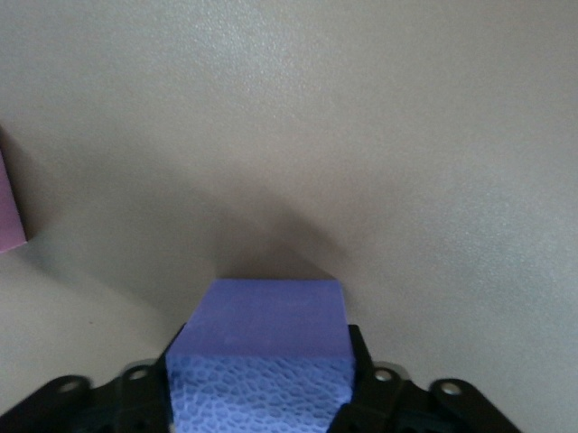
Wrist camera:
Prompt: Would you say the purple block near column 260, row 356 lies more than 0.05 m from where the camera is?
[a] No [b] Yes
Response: b

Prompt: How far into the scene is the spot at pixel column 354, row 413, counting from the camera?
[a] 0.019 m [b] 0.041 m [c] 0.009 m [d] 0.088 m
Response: d

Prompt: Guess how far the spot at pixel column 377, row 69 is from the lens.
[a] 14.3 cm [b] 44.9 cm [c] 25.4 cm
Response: a

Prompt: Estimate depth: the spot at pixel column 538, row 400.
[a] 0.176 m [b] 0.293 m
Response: a

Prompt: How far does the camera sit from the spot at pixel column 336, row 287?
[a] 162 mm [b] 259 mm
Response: a

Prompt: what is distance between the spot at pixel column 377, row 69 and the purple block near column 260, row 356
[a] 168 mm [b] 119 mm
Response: b

